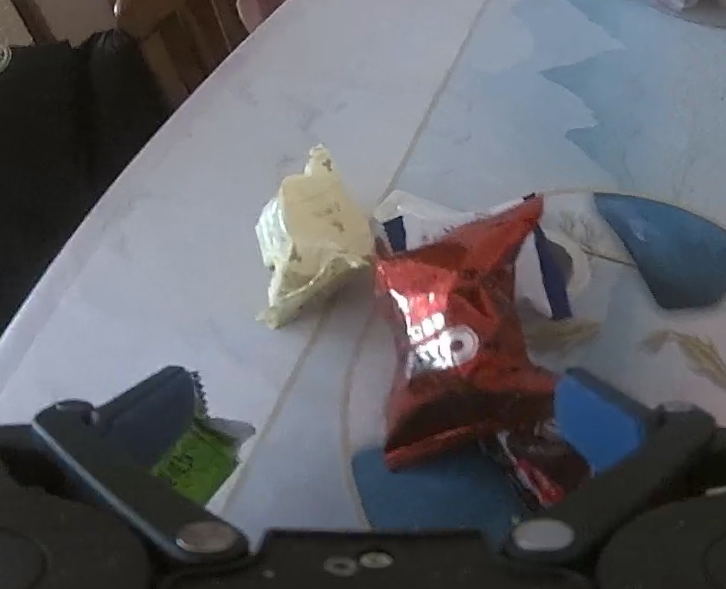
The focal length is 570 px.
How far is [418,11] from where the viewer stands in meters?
0.435

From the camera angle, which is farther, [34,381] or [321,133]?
[321,133]

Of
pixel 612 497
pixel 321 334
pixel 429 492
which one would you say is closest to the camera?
pixel 612 497

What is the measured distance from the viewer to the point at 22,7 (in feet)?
4.565

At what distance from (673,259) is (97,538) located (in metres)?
0.291

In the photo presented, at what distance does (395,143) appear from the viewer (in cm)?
34.7

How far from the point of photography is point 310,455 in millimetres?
247

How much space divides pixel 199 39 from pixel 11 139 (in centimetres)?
27.7

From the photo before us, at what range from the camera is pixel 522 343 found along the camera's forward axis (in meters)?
0.203

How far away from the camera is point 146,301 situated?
0.308 meters

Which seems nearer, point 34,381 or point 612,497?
point 612,497

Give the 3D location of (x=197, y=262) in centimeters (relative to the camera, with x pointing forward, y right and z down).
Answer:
(31.9, -9.5, -1.7)

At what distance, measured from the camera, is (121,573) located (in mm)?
51

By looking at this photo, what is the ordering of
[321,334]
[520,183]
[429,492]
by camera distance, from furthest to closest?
1. [520,183]
2. [321,334]
3. [429,492]

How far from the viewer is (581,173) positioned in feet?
1.020

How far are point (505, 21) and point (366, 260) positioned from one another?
28.3 centimetres

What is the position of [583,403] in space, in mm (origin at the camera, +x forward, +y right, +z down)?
(114, 47, 24)

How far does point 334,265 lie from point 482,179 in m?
0.118

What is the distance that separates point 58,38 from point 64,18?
7.4cm

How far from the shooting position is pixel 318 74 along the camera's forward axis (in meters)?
0.403

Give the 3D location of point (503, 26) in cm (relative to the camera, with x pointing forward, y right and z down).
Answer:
(40.6, 11.0, -21.0)

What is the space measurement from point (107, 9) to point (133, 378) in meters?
2.036

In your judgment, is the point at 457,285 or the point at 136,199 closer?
the point at 457,285
